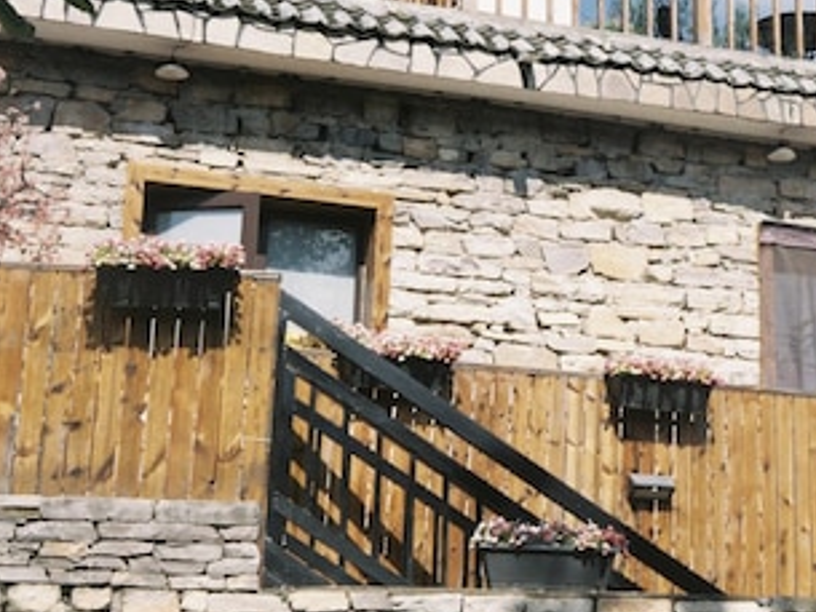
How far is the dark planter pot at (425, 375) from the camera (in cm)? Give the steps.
Edge pixels: (398, 358), (452, 399)
Actual size ≈ 33.6 cm
Size in pixels = √((452 - 398)² + (399 - 358)²) = 68 px
Focal length ≈ 2120 px
Depth = focal length · actual size / size in pixels = 2120 · 33.6 / 68 = 1047.5 cm
